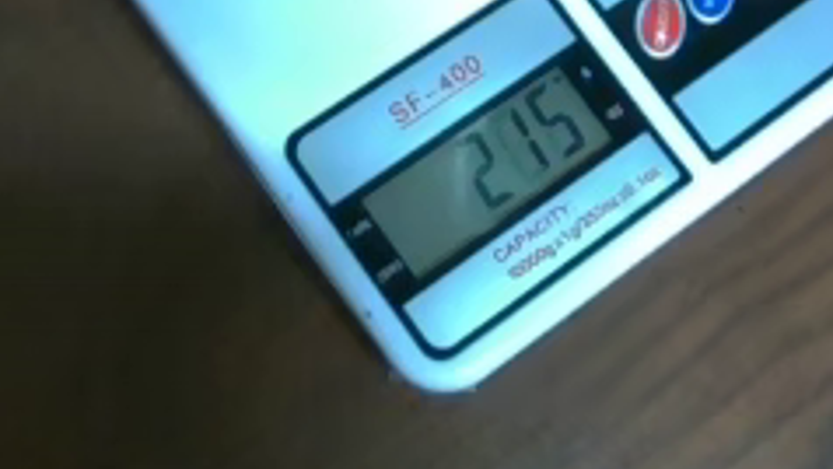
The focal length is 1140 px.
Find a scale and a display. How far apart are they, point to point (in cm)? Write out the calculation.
Scale: pixel (516, 22), depth: about 24.5 cm
Display: pixel (533, 138), depth: about 23.9 cm
Offset across the image: about 2.5 cm
Depth offset = 24.5 - 23.9 = 0.6 cm
Total distance = sqrt(offset across the image^2 + depth offset^2) = sqrt(2.5^2 + 0.6^2) = 2.6 cm
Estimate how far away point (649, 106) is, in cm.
24.4
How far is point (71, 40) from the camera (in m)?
0.26
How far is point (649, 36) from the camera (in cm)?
24.8
